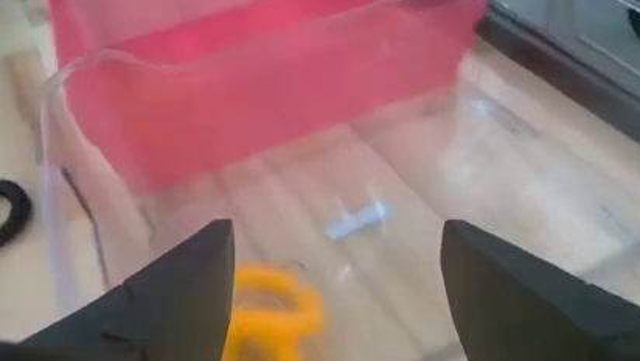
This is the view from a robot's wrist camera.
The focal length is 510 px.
the point at x=637, y=237 observed depth: 26.1 centimetres
distance from the point at x=637, y=237 to the point at x=379, y=105: 15.7 centimetres
more distant: the point at x=121, y=296 or the point at x=139, y=257: The point at x=139, y=257
depth of the point at x=379, y=105: 32.5 centimetres
the point at x=598, y=319 z-depth: 6.7 centimetres
